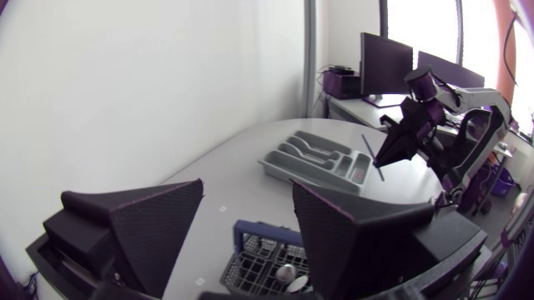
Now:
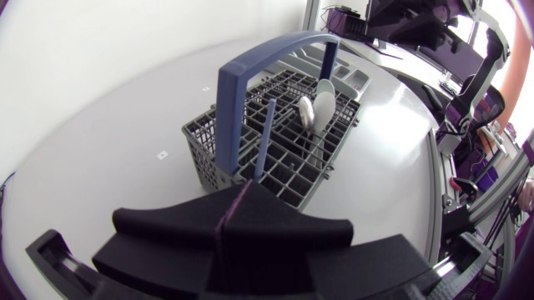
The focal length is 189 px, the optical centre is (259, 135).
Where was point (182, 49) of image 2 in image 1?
[191, 154]
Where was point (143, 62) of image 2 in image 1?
[156, 173]
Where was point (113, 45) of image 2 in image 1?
[125, 162]
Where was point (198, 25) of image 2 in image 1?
[202, 128]
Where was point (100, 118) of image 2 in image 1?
hidden
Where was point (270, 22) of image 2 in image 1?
[270, 102]
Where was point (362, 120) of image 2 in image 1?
hidden
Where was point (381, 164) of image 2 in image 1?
hidden
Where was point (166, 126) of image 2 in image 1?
[196, 253]
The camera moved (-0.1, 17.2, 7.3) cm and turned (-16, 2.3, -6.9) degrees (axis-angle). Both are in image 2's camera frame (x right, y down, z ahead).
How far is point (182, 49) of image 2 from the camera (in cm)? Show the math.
In image 1: (191, 154)
Lens distortion: too large to triangulate
Depth ≈ 63.4 cm
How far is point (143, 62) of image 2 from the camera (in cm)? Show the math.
In image 1: (156, 173)
Lens distortion: too large to triangulate
Depth ≈ 52.5 cm
